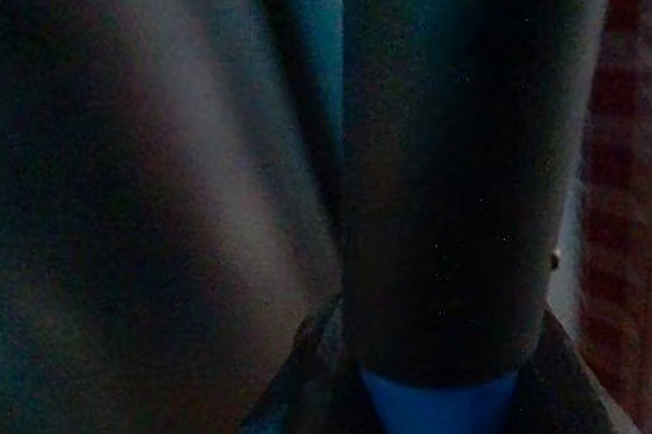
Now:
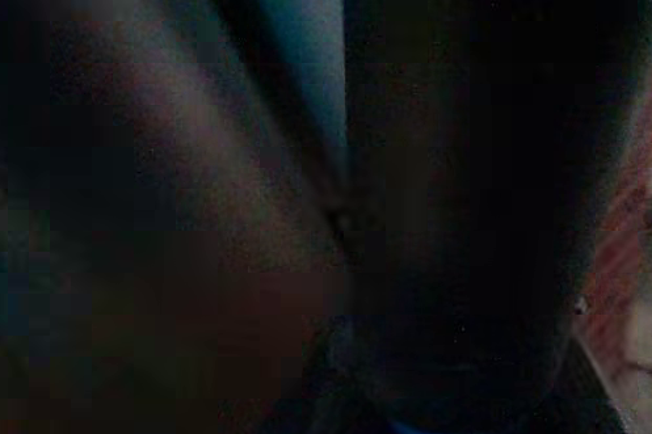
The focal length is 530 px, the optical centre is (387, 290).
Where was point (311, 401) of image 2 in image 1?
on the gripper
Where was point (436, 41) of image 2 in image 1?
on the gripper
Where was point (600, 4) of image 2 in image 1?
on the gripper
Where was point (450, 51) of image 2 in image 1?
on the gripper
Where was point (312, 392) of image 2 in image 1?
on the gripper
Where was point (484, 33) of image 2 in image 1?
on the gripper
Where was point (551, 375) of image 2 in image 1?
on the gripper
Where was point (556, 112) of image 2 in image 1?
on the gripper
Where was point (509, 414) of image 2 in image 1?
on the gripper
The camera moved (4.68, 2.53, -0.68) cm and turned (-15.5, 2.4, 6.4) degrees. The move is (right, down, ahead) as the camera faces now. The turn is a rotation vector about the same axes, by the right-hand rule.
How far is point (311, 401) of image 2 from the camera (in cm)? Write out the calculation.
Match in image 1: it moves with the camera, so can't triangulate
Estimated depth ~ 6.2 cm
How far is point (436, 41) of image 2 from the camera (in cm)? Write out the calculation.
Match in image 1: it moves with the camera, so can't triangulate
Estimated depth ~ 5.3 cm
